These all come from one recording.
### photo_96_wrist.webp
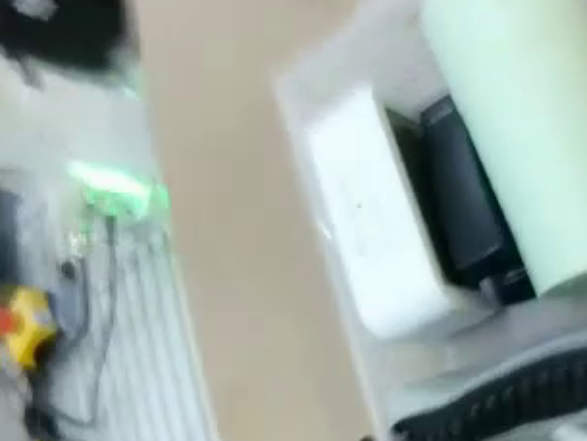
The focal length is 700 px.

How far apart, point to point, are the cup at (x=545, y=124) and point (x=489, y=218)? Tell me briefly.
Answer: It comes to 2.0 inches.
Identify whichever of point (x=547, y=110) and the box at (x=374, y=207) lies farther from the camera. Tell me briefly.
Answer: The box at (x=374, y=207) is deeper.
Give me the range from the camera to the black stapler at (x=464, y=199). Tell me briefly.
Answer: I'd estimate 12.8 inches.
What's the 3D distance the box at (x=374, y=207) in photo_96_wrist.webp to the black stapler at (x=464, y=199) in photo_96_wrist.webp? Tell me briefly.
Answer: Best guess: 1.8 inches.
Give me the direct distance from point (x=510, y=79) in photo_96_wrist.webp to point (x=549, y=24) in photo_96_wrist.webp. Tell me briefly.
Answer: approx 1.4 inches
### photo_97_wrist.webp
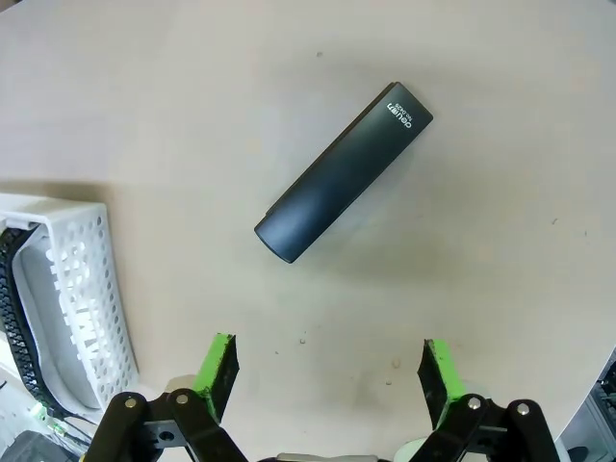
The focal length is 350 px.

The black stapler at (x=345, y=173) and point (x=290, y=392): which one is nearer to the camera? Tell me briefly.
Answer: I'd say the black stapler at (x=345, y=173).
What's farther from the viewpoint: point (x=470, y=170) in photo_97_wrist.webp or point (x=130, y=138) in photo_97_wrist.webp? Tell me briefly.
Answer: Looks like point (x=130, y=138) in photo_97_wrist.webp.
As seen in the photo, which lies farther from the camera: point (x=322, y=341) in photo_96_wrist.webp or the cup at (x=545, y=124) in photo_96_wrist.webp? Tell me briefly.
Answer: Point (x=322, y=341) in photo_96_wrist.webp is further.
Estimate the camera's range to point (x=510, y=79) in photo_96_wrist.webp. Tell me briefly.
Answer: I'd say 11.7 inches.
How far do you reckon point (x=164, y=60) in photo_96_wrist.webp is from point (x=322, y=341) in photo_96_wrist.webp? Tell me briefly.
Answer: The distance is about 13.2 inches.
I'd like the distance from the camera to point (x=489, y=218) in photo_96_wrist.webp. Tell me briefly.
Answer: Roughly 12.2 inches from the viewpoint.
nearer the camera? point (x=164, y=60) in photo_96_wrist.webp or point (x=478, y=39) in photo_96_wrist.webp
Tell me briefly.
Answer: Point (x=478, y=39) in photo_96_wrist.webp is the nearer one.
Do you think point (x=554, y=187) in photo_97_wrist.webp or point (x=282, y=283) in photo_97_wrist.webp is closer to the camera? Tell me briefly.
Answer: Point (x=554, y=187) in photo_97_wrist.webp, it seems.
